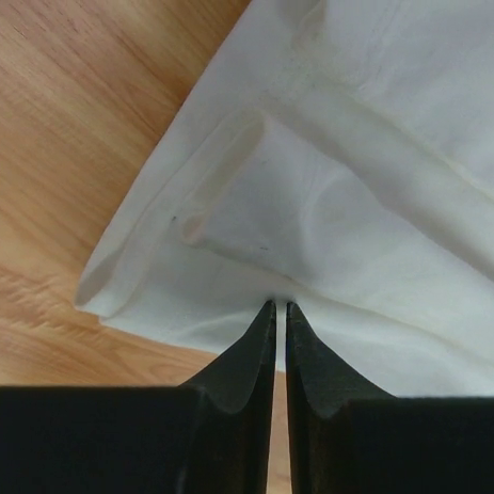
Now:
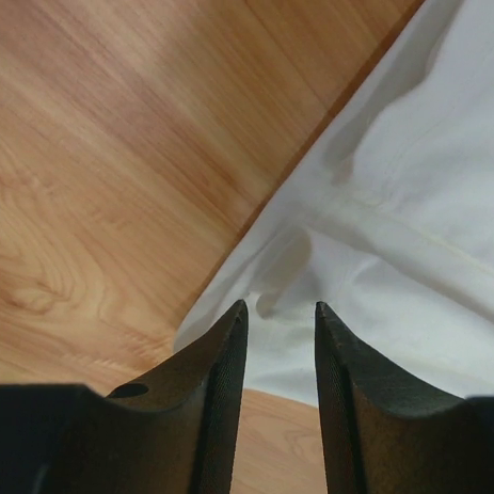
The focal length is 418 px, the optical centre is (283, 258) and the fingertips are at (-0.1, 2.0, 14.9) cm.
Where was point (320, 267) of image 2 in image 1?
[275, 179]
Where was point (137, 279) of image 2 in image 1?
out of view
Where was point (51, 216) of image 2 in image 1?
out of view
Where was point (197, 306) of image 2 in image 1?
[104, 240]
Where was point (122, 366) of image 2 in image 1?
out of view
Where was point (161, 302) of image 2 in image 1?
[36, 229]
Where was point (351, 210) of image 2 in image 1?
[320, 93]
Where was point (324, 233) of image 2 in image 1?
[285, 124]
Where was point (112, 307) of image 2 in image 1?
out of view
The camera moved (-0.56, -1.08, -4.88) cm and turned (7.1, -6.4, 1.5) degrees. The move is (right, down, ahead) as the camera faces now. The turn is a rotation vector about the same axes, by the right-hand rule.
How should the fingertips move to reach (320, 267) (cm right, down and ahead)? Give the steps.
In image 1: (275, 179)
Lens distortion: small
Corrected for the turn = (275, 179) rotated by (-7.1, 6.4, -1.5) degrees = (320, 231)
Disparity in y = 231 − 267 = -36 px
Pixels from centre = 231 − 258 = -27 px
Depth = (focal length × move down − pixels from centre × move ahead) ÷ disparity = (418 × (-1.08) − (-27) × (-4.88)) ÷ (-36) = (-451.44 − 131.76) ÷ (-36) = -583.2 ÷ (-36) = 16.2 cm
Right of the camera = (x − centre x) × depth ÷ focal length = (320 − 283) × 16.2 ÷ 418 = 1.4 cm
Down from the camera = (y − centre y) × depth ÷ focal length = (267 − 258) × 16.2 ÷ 418 = 0.3 cm
From the fingertips = (right, down, depth) − fingertips = (1.4, 0.3, 16.2) − (-0.1, 2.0, 14.9) = (1.5, -1.7, 1.3) cm
Between the fingers? no
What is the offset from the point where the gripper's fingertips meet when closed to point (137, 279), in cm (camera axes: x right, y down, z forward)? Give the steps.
In image 1: out of view, so can't triangulate
Depth by eye ≈ 16.6 cm
Right of the camera = (x − centre x) × depth ÷ focal length = (137 − 283) × 16.6 ÷ 418 = -5.8 cm
Down from the camera = (y − centre y) × depth ÷ focal length = (279 − 258) × 16.6 ÷ 418 = 0.8 cm
From the fingertips = (right, down, depth) − fingertips = (-5.8, 0.8, 16.6) − (-0.1, 2.0, 14.9) = (-5.7, -1.2, 1.7) cm
Between the fingers? no
